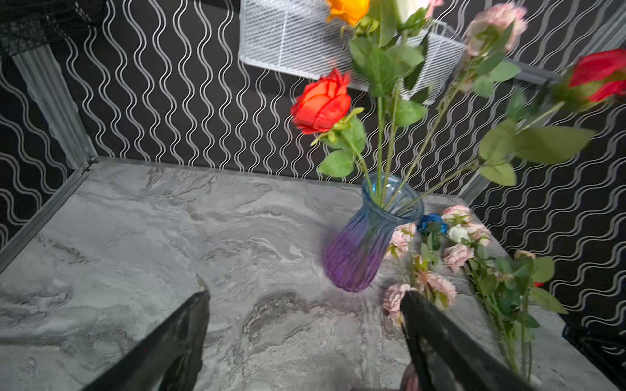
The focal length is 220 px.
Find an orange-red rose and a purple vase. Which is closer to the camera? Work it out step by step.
Orange-red rose: at (322, 105), depth ≈ 24.6 cm
Purple vase: at (357, 249), depth ≈ 38.5 cm
Depths: 24.6 < 38.5
Closer to the camera: orange-red rose
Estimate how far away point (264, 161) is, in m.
0.66
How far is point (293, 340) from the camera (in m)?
0.36
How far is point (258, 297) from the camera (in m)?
0.40
